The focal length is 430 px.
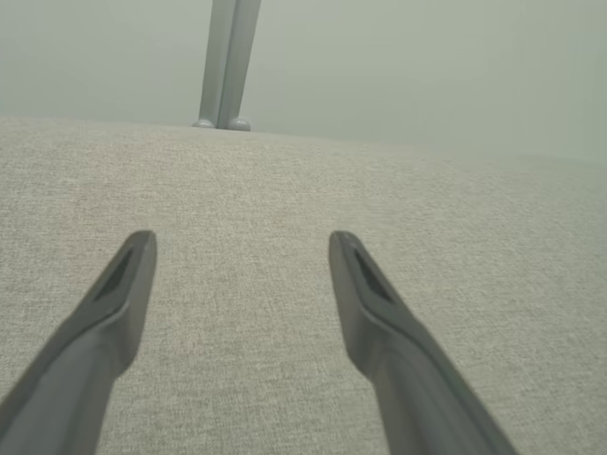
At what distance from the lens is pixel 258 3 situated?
24.75 inches

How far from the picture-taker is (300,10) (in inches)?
25.88

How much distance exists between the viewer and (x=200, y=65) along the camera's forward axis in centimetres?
64.4

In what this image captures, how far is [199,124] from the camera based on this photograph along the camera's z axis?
2.287ft

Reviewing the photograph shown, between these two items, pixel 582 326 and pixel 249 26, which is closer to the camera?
pixel 582 326

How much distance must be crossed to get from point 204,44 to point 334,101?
0.835ft

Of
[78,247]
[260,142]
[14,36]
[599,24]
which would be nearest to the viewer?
[78,247]

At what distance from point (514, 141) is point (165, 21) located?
742 mm

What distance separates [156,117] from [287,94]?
0.734 feet

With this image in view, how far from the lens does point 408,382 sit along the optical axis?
0.239ft

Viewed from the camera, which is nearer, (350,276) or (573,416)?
(350,276)

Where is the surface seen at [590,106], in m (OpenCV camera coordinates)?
(0.582, -0.250, 0.969)

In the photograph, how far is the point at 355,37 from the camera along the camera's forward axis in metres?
0.714

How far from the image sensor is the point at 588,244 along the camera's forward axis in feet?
1.204

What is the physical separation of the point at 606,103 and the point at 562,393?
3.151ft

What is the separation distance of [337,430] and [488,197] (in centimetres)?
28.1

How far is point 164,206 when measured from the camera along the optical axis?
256 millimetres

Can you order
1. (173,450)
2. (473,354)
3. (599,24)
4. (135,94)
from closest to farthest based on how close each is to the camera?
(173,450) → (473,354) → (135,94) → (599,24)

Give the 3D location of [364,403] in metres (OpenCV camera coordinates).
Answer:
(0.025, 0.074, 0.189)

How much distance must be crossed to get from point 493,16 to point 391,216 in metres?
0.626

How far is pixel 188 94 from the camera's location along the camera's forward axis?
2.175 ft

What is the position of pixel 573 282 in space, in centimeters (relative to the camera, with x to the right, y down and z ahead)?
(17.4, 3.6, 31.2)

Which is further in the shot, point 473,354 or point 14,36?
point 14,36
